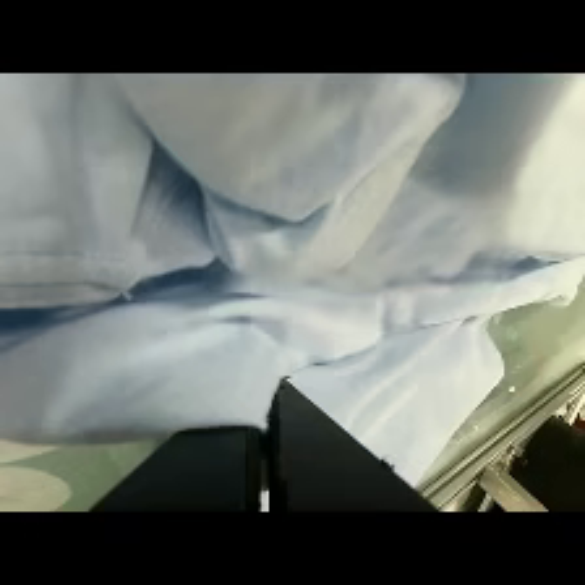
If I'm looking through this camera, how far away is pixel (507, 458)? 20.8 in.
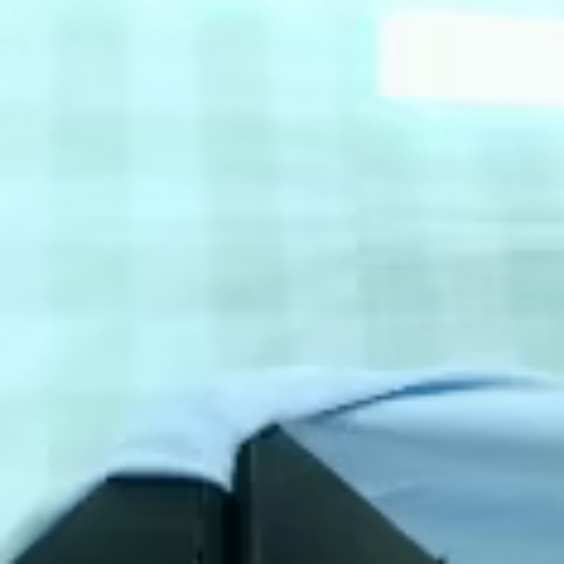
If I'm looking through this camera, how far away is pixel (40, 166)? 22.3 in.
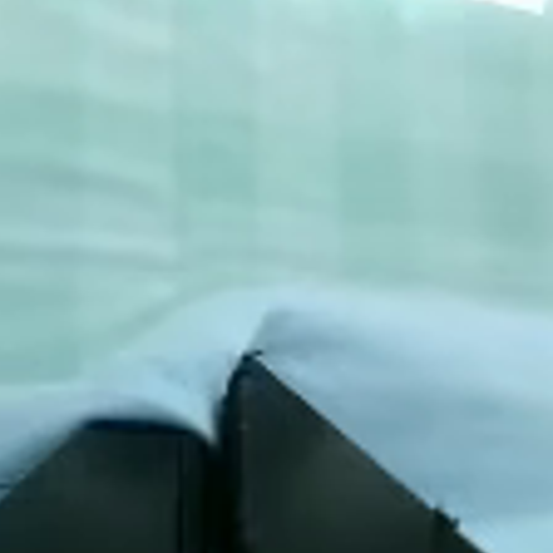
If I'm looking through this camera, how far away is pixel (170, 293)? 17.9 in.
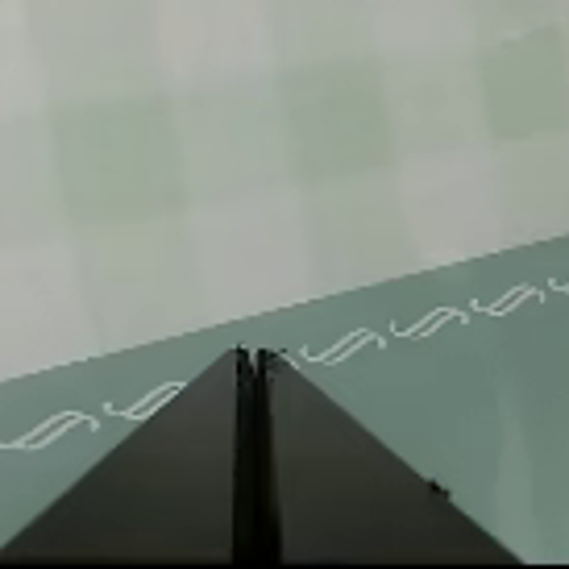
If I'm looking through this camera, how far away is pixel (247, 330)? 13.2 in.
